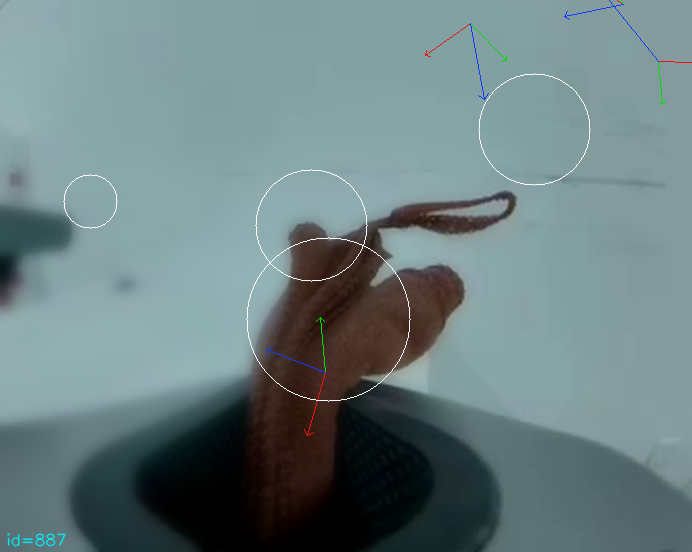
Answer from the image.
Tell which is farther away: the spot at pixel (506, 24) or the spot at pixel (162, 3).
spot at pixel (162, 3)
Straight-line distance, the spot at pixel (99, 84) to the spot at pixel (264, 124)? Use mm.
696
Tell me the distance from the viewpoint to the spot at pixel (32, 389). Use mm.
343
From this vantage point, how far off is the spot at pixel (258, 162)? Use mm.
705
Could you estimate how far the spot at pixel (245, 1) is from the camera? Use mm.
589
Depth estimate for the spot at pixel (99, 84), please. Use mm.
748
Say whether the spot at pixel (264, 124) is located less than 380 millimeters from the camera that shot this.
Nope
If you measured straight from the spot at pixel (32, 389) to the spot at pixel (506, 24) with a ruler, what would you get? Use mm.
1087
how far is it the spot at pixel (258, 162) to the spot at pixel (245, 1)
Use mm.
435
